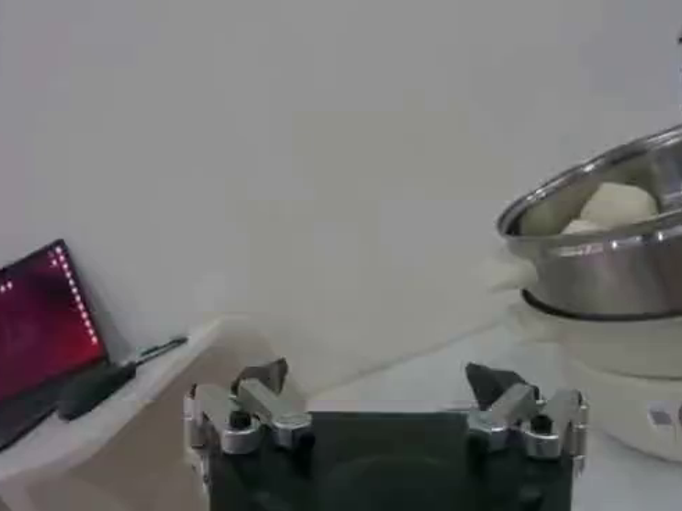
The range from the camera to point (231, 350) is 85.6 cm.
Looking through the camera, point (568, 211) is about 51.5 cm away.
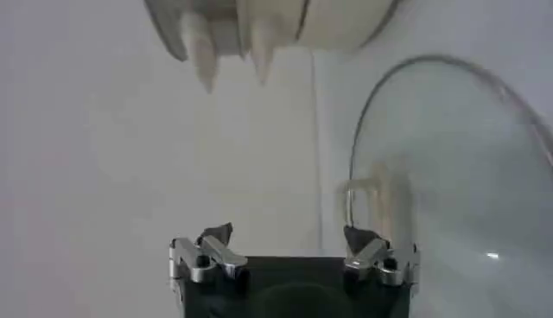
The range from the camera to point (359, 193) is 36.9 cm.
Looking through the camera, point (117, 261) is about 57.4 cm away.
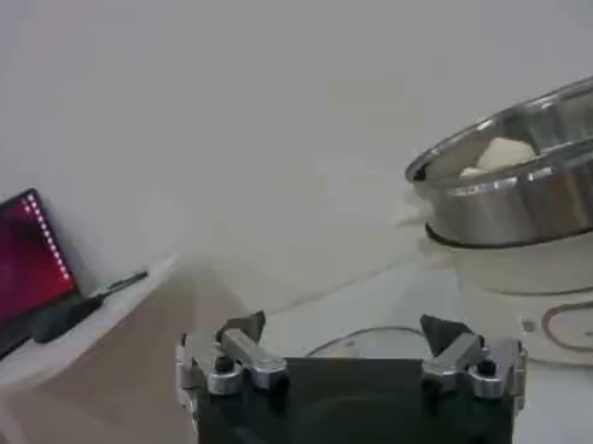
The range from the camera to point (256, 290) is 85.6 cm.
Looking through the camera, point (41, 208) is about 86.5 cm away.
